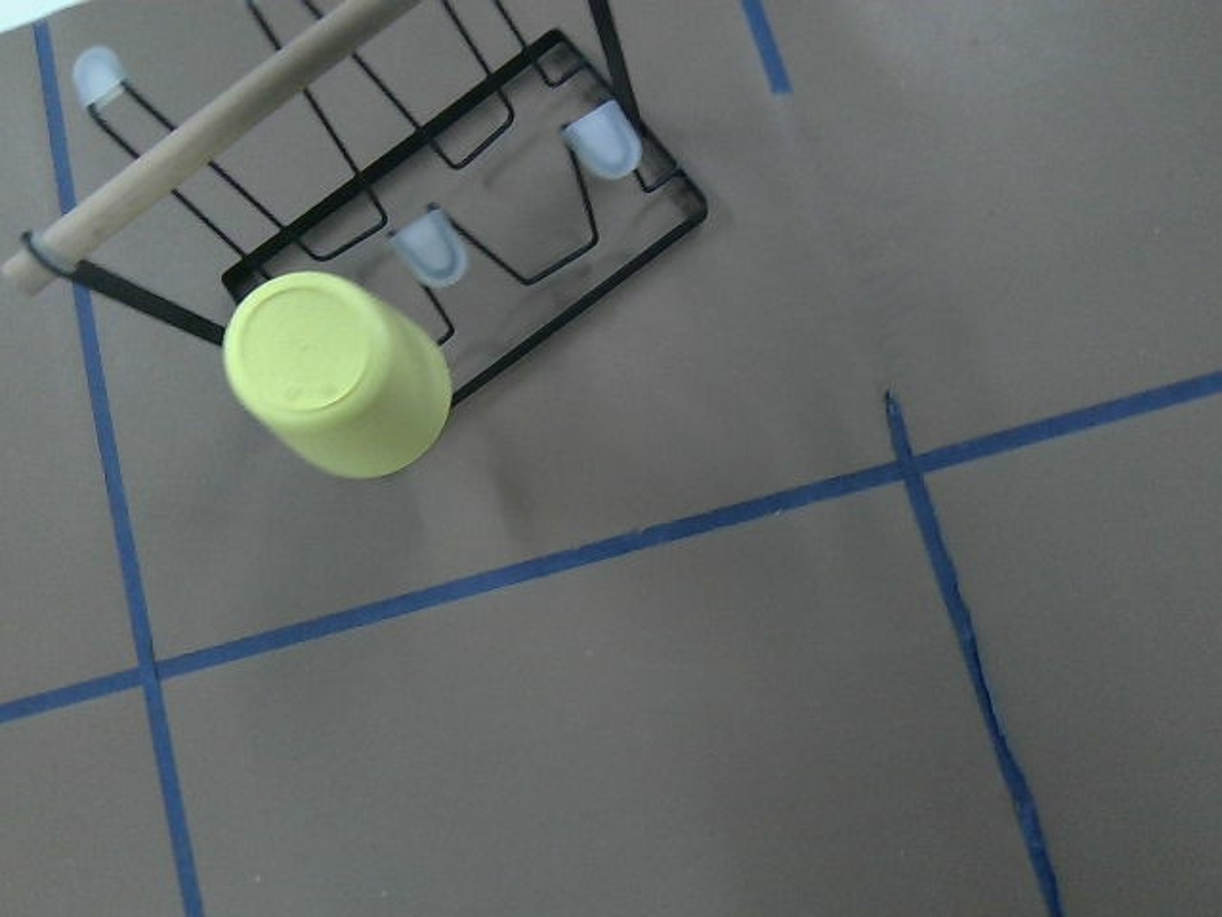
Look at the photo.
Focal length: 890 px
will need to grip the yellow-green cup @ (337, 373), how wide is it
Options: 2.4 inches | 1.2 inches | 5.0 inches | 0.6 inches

2.4 inches

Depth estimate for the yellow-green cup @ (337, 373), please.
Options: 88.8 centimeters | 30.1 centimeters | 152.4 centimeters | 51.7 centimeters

30.1 centimeters

